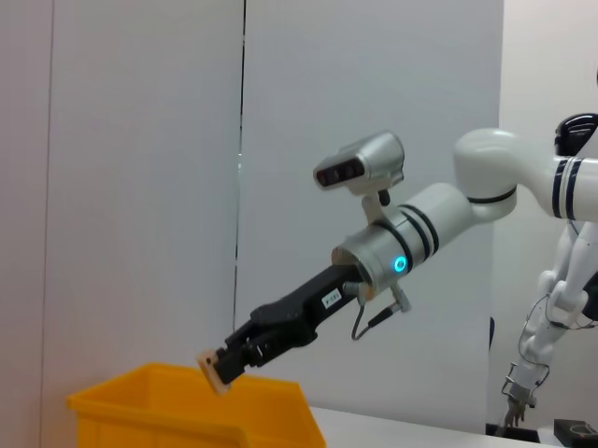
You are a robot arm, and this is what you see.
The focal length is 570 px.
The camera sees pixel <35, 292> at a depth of 56.1 cm.
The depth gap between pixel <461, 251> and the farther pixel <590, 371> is 161.4 cm.
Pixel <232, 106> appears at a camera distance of 91.4 cm.
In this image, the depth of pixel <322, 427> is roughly 82.5 cm.
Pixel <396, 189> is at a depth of 86.2 cm.
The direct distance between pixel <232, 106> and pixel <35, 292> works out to 46.2 cm.
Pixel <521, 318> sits 246.2 cm from the camera.
